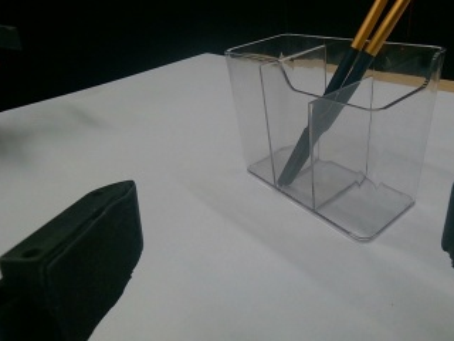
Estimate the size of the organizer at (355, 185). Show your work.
Real size ≈ 13.0 cm
Opposite edges: (240, 130), (424, 146)
Apparent size = √((424 - 240)² + (146 - 130)²) = 185 px
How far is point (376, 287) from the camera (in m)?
0.16
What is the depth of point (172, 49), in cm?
121.2
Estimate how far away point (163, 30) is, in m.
1.17
